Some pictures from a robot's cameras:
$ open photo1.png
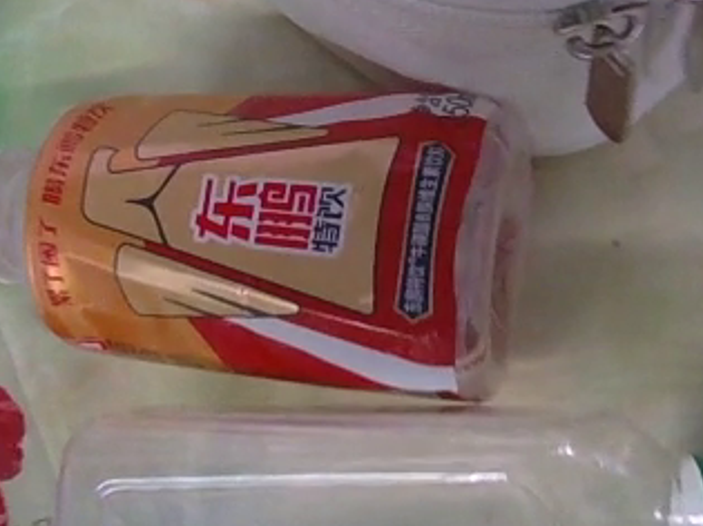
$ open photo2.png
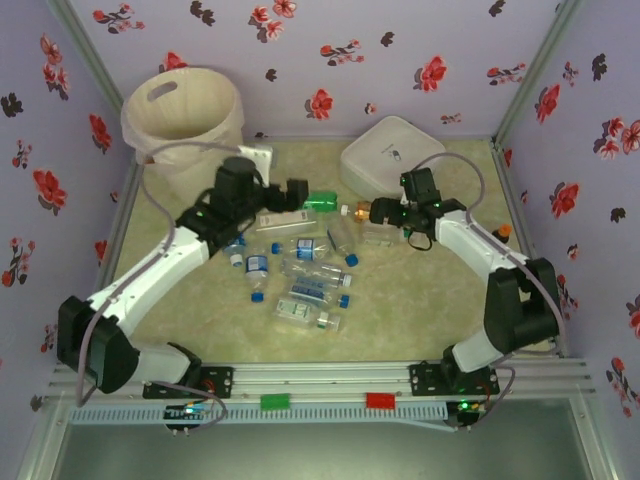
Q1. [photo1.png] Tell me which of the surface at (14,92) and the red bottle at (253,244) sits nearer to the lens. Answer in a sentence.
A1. The red bottle at (253,244) is nearer the lens.

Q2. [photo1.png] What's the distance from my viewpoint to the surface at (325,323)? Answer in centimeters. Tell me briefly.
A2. 15.3 centimeters from the camera.

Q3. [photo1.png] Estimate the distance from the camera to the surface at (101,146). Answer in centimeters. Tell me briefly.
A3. Roughly 17.3 centimeters.

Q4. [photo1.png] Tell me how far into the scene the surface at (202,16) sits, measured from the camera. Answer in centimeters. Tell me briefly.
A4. 23.5 centimeters, roughly.

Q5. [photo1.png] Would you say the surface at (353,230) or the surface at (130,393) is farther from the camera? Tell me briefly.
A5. Probably the surface at (130,393).

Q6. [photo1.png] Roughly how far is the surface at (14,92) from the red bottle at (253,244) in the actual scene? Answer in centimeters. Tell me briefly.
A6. Straight line: 12.9 centimeters.

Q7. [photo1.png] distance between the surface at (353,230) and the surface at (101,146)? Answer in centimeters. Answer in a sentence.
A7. My estimate is 5.6 centimeters.

